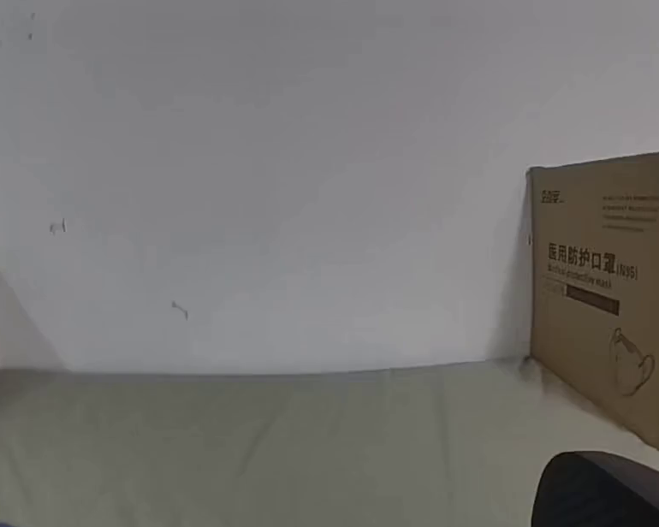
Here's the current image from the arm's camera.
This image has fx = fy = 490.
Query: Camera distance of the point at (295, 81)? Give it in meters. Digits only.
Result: 1.15
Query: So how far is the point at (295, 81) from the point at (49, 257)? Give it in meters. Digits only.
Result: 0.81
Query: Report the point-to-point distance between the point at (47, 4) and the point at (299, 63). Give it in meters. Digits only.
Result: 0.75
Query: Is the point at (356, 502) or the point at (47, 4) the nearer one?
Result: point at (356, 502)
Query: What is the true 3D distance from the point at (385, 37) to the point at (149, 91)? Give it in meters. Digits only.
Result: 0.62
